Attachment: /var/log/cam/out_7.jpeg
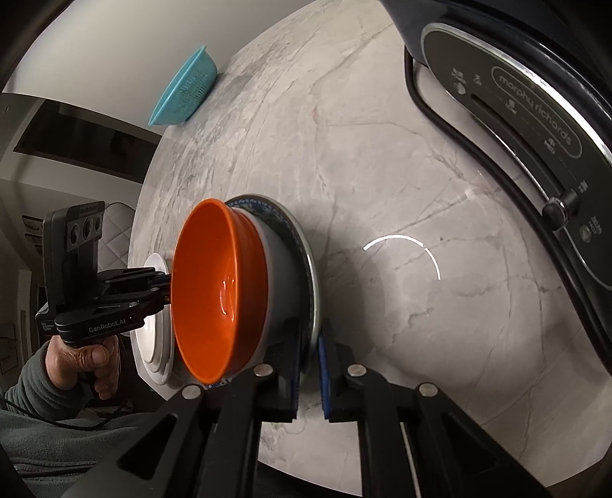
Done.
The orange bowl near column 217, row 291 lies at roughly 17.1 centimeters from the camera.
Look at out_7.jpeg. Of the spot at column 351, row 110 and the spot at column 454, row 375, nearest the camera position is the spot at column 454, row 375.
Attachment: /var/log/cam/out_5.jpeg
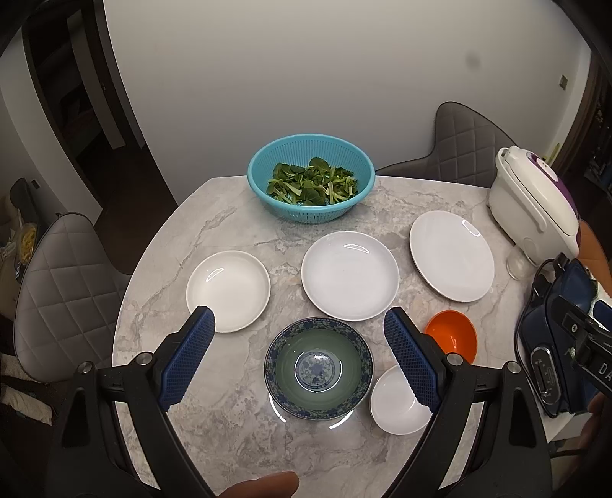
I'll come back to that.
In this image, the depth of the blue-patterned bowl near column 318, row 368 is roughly 33.3 centimeters.
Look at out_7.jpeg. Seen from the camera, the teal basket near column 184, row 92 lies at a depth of 35.3 centimeters.
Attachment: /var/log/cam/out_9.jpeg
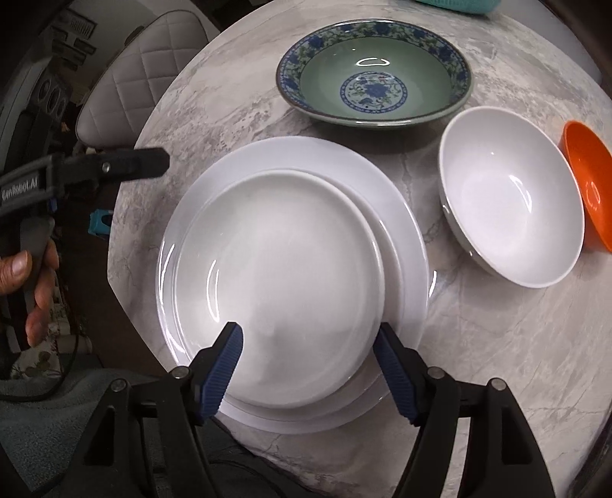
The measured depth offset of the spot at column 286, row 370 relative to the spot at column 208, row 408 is 7.4 centimeters.
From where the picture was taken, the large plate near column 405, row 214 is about 12.4 centimeters away.
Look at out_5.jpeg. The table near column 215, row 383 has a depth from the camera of 32.2 centimeters.
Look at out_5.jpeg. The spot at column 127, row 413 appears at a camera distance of 26.9 centimeters.
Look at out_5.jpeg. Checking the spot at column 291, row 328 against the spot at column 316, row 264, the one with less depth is the spot at column 291, row 328.
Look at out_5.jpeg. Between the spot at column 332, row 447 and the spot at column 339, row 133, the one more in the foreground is the spot at column 332, row 447.
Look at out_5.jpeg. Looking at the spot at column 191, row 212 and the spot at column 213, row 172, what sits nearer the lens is the spot at column 191, row 212.
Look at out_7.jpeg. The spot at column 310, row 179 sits 17.9 centimeters from the camera.
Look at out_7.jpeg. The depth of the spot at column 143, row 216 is 52.9 centimeters.
